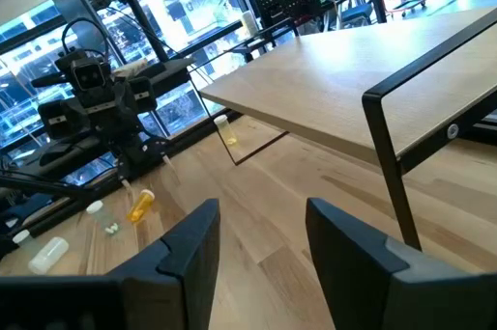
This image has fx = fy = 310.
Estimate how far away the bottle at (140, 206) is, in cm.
55.1
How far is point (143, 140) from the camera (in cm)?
79.9
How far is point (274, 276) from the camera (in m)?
0.311
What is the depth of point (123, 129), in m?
0.702
